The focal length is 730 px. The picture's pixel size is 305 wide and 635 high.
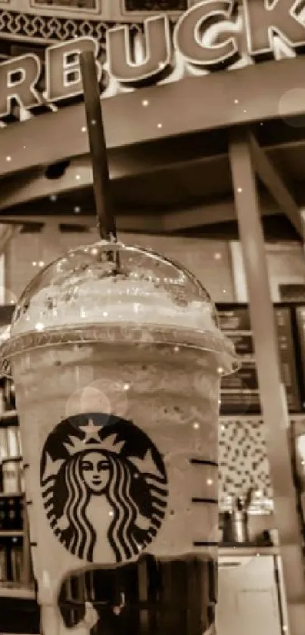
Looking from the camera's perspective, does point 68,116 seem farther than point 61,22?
No

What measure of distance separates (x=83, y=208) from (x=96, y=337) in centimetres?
245

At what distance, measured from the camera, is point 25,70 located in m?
3.10

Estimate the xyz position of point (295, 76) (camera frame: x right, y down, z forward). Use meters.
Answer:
(0.51, -0.85, 2.58)

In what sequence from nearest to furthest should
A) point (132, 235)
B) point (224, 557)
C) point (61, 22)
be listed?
1. point (224, 557)
2. point (132, 235)
3. point (61, 22)

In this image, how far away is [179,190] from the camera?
327 centimetres

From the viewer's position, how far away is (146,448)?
92 centimetres

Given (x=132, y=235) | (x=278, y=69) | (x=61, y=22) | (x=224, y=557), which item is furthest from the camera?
(x=61, y=22)

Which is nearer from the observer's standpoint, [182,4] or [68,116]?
[68,116]

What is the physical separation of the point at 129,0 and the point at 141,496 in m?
6.32

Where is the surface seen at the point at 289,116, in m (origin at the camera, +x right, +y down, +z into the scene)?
(0.48, -0.71, 2.58)

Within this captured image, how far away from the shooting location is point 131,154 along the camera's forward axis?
9.27 feet

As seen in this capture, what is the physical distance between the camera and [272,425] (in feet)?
7.50

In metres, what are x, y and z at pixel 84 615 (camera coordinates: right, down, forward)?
(-0.08, 0.37, 0.90)

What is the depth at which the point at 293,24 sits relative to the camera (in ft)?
8.73

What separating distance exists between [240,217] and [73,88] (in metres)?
0.91

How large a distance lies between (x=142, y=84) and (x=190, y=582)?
225 cm

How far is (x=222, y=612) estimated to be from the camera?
10.8 ft

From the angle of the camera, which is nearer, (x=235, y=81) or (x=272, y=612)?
(x=235, y=81)

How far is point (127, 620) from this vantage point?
893 mm

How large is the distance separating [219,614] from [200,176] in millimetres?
1944

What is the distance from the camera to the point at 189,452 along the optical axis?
95 cm

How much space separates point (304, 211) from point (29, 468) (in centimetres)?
311
